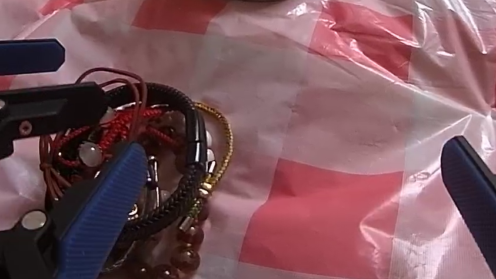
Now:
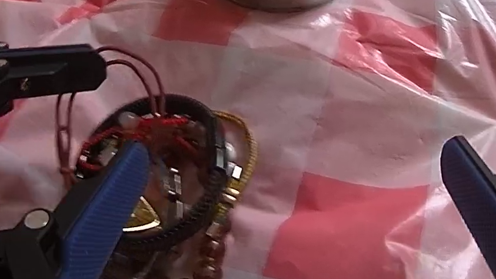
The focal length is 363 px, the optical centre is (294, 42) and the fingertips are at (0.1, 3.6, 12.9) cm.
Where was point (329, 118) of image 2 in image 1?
[305, 105]
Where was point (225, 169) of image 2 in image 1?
[204, 164]
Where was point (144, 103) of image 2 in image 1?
[123, 92]
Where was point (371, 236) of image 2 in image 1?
[346, 222]
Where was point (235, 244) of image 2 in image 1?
[211, 229]
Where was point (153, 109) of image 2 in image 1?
[135, 101]
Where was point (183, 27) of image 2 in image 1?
[162, 17]
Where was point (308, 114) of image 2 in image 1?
[284, 101]
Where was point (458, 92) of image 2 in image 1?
[433, 81]
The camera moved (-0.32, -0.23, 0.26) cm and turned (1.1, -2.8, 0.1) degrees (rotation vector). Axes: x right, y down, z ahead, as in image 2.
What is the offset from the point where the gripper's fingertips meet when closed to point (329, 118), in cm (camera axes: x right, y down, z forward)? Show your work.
Match in image 1: (305, 105)
Lens distortion: small
Without the rotation = (305, 105) rotated by (-1.1, 2.8, -0.1) degrees = (323, 112)
Parallax in x = 323 - 329 = -6 px, too small to triangulate
Estimated depth ~ 16.8 cm
Right of the camera = (x - centre x) * depth / focal length = (329 - 294) * 16.8 / 363 = 1.6 cm
Down from the camera = (y - centre y) * depth / focal length = (118 - 42) * 16.8 / 363 = 3.5 cm
Offset = (right, down, depth) - fingertips = (1.6, 3.5, 16.8) - (0.1, 3.6, 12.9) = (1.5, -0.1, 3.9) cm
Would closing now pinch that exact spot? no
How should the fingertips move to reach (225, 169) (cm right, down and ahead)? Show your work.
Match in image 1: (204, 164)
Lens distortion: small
Without the rotation = (204, 164) rotated by (-1.1, 2.8, -0.1) degrees = (222, 171)
Parallax in x = 222 - 225 = -3 px, too small to triangulate
Estimated depth ~ 13.7 cm
Right of the camera ~ -2.7 cm
Down from the camera ~ 5.0 cm
Offset = (right, down, depth) - fingertips = (-2.7, 5.0, 13.7) - (0.1, 3.6, 12.9) = (-2.8, 1.4, 0.8) cm
Would closing now pinch that exact spot? maybe
